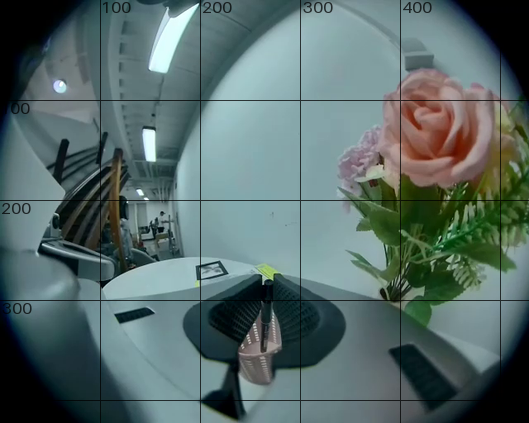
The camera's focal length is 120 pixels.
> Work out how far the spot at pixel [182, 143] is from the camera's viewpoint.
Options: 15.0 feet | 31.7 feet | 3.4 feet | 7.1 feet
7.1 feet
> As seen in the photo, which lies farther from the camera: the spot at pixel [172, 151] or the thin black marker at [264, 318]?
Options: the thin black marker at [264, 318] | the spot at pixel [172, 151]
the spot at pixel [172, 151]
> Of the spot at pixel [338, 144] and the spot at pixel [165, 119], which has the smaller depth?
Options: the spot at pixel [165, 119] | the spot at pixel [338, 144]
the spot at pixel [338, 144]
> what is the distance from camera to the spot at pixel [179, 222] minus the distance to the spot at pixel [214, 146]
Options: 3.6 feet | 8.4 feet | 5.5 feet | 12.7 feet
5.5 feet
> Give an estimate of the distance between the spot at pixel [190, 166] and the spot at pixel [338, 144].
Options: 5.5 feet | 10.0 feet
5.5 feet
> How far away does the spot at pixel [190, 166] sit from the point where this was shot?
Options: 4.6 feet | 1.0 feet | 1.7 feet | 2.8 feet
4.6 feet
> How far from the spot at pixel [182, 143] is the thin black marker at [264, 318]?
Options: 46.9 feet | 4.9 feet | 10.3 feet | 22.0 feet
10.3 feet
